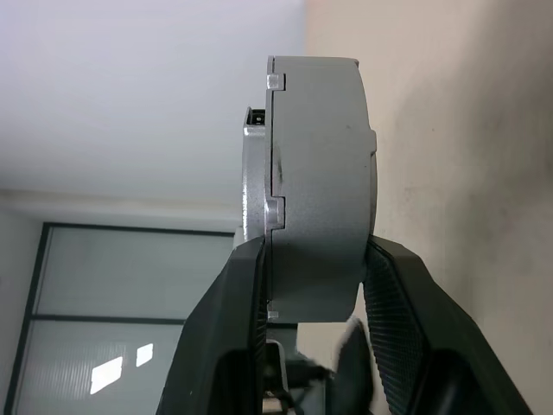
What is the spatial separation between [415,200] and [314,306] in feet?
0.50

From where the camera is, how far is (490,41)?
16.2 centimetres

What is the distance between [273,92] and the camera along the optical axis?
0.10m

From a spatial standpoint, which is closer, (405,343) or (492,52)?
(405,343)

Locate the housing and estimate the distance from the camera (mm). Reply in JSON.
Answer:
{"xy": [319, 172], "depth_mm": 87}

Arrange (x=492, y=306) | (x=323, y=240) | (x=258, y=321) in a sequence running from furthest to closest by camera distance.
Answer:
(x=492, y=306) → (x=323, y=240) → (x=258, y=321)

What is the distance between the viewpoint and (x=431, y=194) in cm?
20.4

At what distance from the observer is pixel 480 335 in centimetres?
6.3

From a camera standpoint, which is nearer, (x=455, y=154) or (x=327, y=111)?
(x=327, y=111)

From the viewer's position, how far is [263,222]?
0.304 feet

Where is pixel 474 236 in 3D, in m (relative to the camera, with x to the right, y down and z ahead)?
(0.099, 0.014, 0.163)

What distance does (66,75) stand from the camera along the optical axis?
0.93 meters

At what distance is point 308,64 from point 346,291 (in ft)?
0.22

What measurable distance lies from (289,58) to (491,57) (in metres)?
0.12

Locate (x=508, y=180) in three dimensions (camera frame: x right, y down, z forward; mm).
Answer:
(101, -11, 143)

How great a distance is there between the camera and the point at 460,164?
0.18 m

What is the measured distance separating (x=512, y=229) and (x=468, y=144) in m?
0.05

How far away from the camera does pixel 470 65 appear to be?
17.5 centimetres
